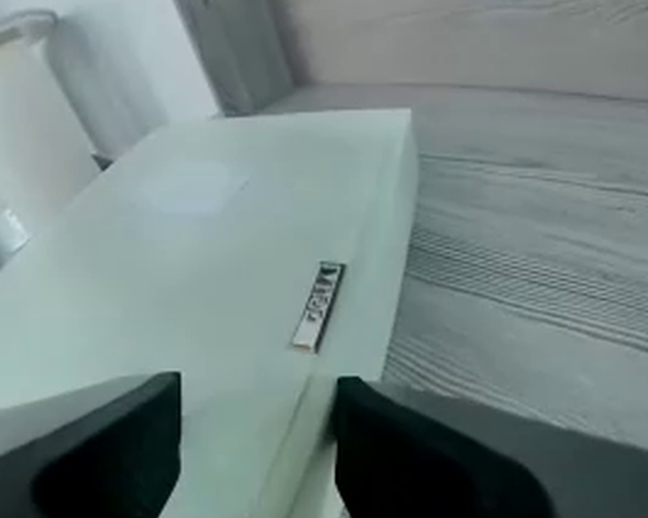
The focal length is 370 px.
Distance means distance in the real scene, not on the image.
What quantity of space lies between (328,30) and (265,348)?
42.0cm

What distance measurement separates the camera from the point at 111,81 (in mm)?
938

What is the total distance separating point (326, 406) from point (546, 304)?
122 millimetres

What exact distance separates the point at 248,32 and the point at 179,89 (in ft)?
1.340

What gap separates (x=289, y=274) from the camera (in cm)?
13.3

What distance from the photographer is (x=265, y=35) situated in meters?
0.424

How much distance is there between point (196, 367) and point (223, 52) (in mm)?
404

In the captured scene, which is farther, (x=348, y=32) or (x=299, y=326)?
(x=348, y=32)

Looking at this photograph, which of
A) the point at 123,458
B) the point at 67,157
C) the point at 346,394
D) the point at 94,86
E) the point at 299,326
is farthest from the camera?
the point at 94,86

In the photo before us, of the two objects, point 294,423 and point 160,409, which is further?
point 294,423

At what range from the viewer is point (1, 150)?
0.665 metres

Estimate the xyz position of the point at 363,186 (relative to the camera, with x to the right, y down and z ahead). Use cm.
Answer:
(1.7, -3.0, 15.3)

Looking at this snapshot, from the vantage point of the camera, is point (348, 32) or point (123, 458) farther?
point (348, 32)

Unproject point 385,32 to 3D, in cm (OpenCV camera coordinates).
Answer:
(7.6, -24.7, 36.7)

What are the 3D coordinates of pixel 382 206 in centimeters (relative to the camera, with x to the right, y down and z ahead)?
(2.3, -2.0, 14.7)

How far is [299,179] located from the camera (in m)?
0.162

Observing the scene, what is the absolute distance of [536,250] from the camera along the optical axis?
0.633 feet

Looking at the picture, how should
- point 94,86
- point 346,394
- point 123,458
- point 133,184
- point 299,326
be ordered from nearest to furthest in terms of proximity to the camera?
point 123,458
point 346,394
point 299,326
point 133,184
point 94,86

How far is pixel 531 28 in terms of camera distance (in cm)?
28.1

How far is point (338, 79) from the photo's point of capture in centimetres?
45.0

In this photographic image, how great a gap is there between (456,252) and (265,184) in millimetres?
113

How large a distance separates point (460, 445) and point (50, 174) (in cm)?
103.6

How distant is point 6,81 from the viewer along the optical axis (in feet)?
1.977
